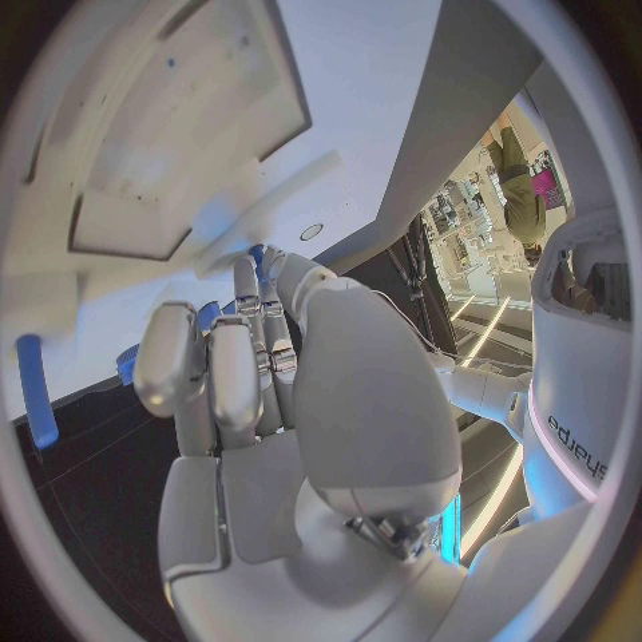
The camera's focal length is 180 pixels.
(1) Not the pixel distance, the real one: how far is pixel x=328, y=198 from pixel x=397, y=151 (cm)? Just the number.
Solution: 6.0
(2) Not the pixel distance, the real one: how far is pixel x=392, y=155 from pixel x=177, y=274 (cm)? Just the number.
Solution: 16.2
(3) Not the pixel distance, the real one: how far is pixel x=434, y=183 from pixel x=392, y=209 (cm)? Just the number.
Solution: 7.3
(4) Is it pixel x=392, y=209 or pixel x=392, y=155 that's closer to the camera?
Solution: pixel x=392, y=155
(5) What is the depth value of pixel x=397, y=151 (cm)? Just the number.
Solution: 10.0
(6) Is the distance from the camera to pixel x=269, y=201 greater than the distance to pixel x=434, y=183? Answer yes or no.
Solution: No
